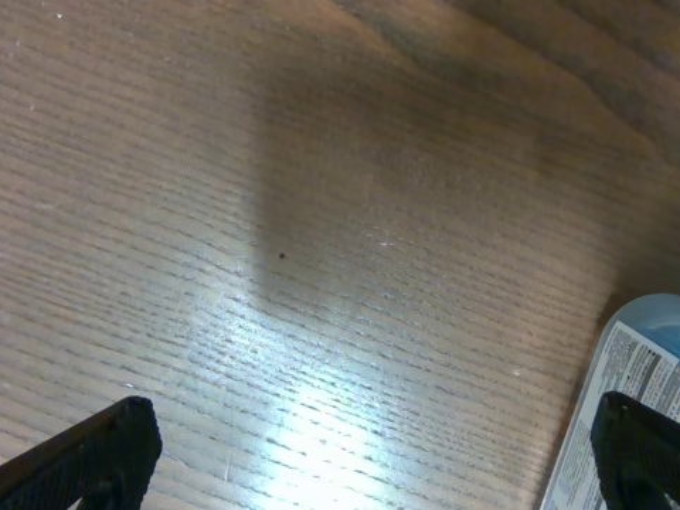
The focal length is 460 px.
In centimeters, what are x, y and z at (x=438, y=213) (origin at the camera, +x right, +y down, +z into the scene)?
(3.2, -1.4, 14.9)

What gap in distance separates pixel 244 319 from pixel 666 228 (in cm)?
14.6

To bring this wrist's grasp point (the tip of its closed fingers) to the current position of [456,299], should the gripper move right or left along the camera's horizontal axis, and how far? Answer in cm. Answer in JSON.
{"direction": "right", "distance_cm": 3.6}

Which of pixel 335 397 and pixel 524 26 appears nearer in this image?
pixel 524 26

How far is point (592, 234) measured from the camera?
14.9 centimetres

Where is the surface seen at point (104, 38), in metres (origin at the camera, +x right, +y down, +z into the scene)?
(-0.072, -0.066, 0.143)

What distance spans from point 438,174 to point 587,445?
0.349 ft

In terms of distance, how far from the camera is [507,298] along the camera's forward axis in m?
0.15

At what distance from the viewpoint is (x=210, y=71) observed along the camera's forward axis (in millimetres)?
143

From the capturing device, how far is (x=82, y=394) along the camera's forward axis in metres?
0.17

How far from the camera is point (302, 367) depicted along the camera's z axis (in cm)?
16.2

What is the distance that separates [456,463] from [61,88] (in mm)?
184

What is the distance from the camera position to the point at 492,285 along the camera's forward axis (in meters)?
0.15

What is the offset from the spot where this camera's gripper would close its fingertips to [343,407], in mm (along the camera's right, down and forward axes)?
(-3, 21, 69)

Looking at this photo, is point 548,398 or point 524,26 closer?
point 524,26

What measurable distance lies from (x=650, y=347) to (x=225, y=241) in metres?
0.14

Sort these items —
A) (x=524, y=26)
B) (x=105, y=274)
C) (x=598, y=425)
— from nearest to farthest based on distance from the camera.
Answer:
(x=598, y=425) → (x=524, y=26) → (x=105, y=274)

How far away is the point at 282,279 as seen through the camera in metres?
0.16

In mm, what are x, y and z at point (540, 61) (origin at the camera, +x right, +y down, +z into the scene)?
(62, -60, 139)

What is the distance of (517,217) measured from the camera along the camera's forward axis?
14.8 cm

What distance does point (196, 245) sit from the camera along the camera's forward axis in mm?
154

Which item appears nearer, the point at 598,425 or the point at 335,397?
the point at 598,425

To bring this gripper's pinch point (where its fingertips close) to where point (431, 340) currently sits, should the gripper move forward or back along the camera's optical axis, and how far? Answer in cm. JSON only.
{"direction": "forward", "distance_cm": 6.3}

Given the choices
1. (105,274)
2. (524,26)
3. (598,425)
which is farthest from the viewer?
(105,274)

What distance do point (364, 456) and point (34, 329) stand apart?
0.12m

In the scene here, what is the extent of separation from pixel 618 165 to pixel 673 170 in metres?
0.02

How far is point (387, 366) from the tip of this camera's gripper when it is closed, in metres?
0.07
